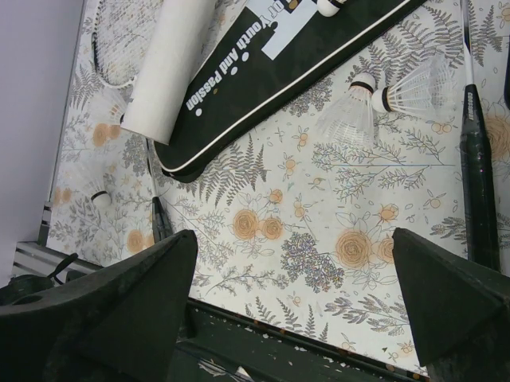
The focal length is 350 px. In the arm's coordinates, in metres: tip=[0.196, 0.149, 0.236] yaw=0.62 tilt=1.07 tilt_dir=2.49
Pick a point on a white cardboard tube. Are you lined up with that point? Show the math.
White cardboard tube: pixel (164, 77)
Where the gripper would land if lowered straight down: (404, 236)
Error right in the image ≈ -0.281 m
Error up in the image ≈ 0.208 m
Image right, in the arm's axes = (cos(yaw), sin(yaw)) = (cos(0.62), sin(0.62)) = (0.814, 0.581)
Image up, in the arm's axes = (-sin(yaw), cos(yaw)) = (-0.581, 0.814)
Move = error right * image right + error up * image up = -0.281 * (0.814, 0.581) + 0.208 * (-0.581, 0.814) = (-0.350, 0.006) m
Goal = tip + move = (0.196, 0.149) + (-0.350, 0.006) = (-0.154, 0.155) m
Length of the move = sqrt((-0.350)^2 + 0.006^2) = 0.350 m
Lined up (within 0.02 m)? 0.350 >= 0.02, so no
